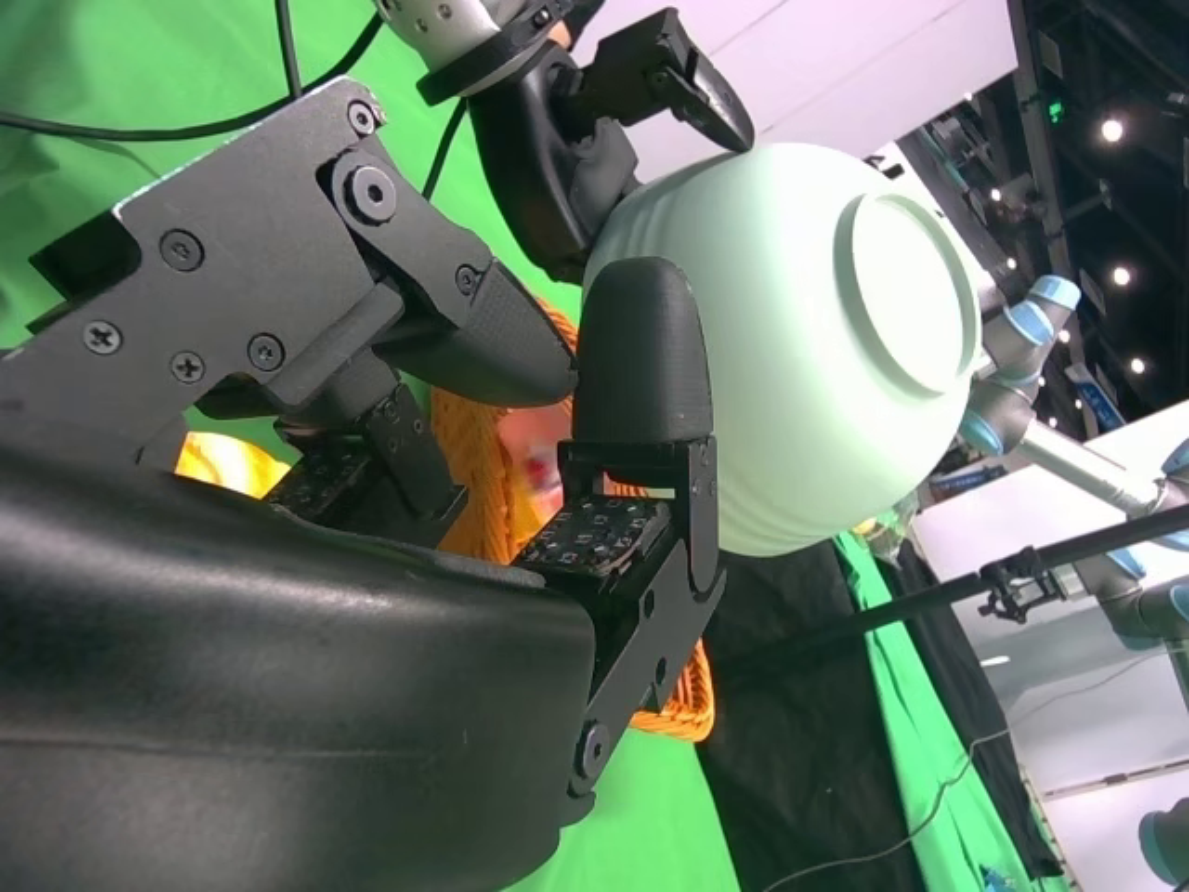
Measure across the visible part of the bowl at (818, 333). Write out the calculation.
True size ≈ 16.1 cm
Edge pixels: (719, 159), (897, 498)
Apparent size = sqrt((897 - 719)^2 + (498 - 159)^2) = 383 px
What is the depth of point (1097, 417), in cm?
525.7
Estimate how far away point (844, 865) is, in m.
0.771
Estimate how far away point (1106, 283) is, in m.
5.152
